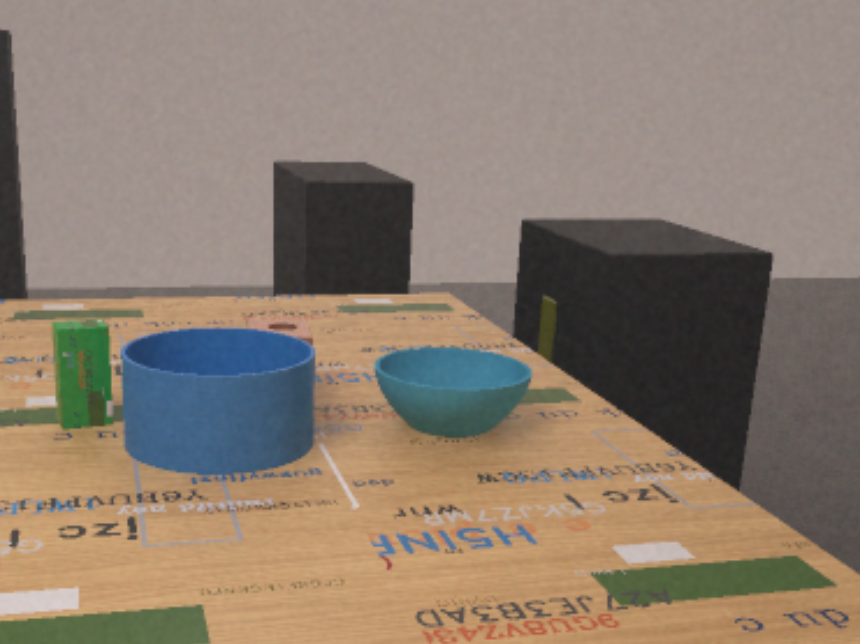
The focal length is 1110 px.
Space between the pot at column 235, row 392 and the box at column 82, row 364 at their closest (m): 0.020
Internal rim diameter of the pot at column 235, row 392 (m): 0.127
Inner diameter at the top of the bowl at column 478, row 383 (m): 0.111
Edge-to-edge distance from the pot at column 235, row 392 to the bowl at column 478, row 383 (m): 0.051
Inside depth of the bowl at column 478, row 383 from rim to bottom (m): 0.037
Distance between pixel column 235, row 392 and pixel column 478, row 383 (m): 0.239
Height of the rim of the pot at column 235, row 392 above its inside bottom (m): 0.059
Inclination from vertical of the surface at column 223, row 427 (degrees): 0
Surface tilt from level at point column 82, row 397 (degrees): 90
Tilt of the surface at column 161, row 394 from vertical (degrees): 0
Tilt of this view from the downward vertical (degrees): 77
